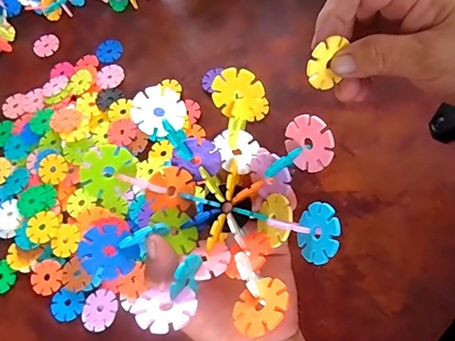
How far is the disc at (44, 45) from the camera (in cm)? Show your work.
Opposite edges: (33, 45), (59, 45)
Physical size ≈ 3.3 cm
Size in pixels = 59 - 33 = 26 px
Focal length ≈ 410 px
Depth = focal length × physical size / size in pixels = 410 × 3.3 / 26 = 52.0 cm
